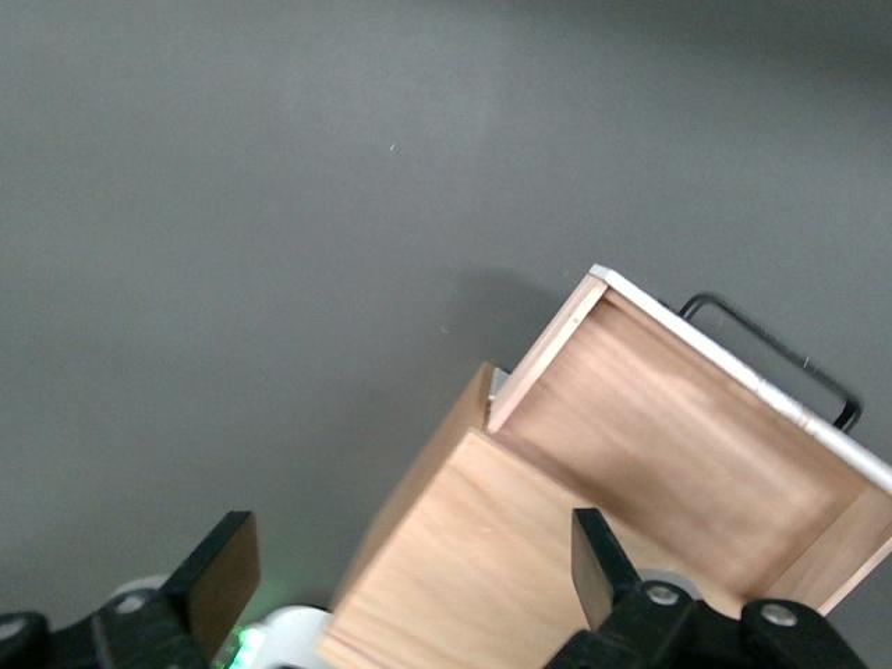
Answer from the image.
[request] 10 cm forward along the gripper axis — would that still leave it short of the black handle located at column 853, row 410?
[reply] yep
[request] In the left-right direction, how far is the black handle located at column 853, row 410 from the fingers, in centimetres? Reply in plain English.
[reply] The TCP must translate sideways to align with the black handle located at column 853, row 410, by 33.5 cm right.
